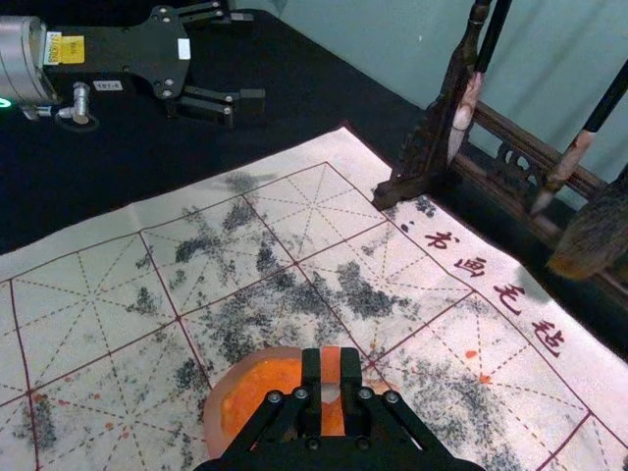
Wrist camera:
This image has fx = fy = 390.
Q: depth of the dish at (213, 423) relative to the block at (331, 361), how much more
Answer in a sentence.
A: The distance from the camera to the dish at (213, 423) exceeds that to the block at (331, 361) by 5.9 cm.
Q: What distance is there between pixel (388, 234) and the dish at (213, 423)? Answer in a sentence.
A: The direct distance between pixel (388, 234) and the dish at (213, 423) works out to 20.3 cm.
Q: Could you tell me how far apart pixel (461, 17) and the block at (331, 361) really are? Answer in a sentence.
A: Pixel (461, 17) and the block at (331, 361) sit about 39.1 cm from each other.
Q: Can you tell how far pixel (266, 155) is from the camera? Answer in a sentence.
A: The distance from the camera to pixel (266, 155) is 41.0 cm.
